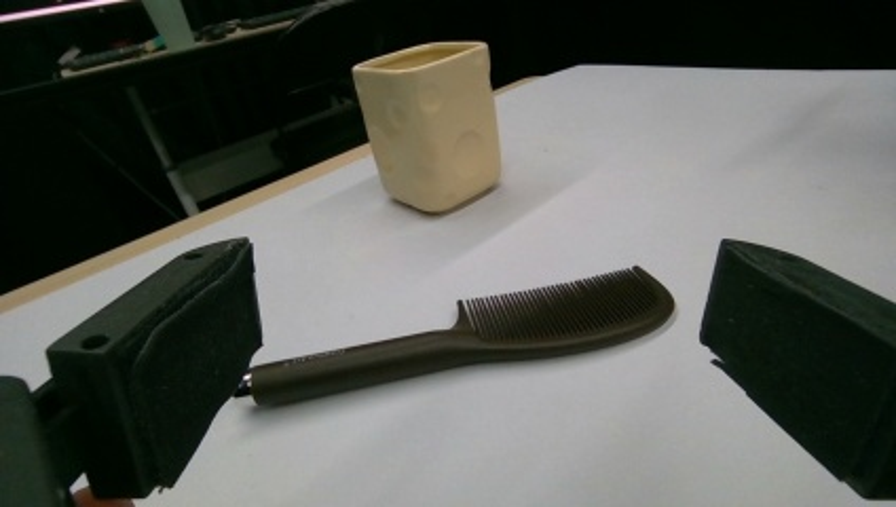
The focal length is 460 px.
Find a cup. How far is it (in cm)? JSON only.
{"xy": [430, 123], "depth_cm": 30.9}
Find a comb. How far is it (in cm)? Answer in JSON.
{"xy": [465, 332], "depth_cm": 22.4}
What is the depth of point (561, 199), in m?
0.343
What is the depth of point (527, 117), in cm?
52.2
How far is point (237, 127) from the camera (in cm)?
179.7
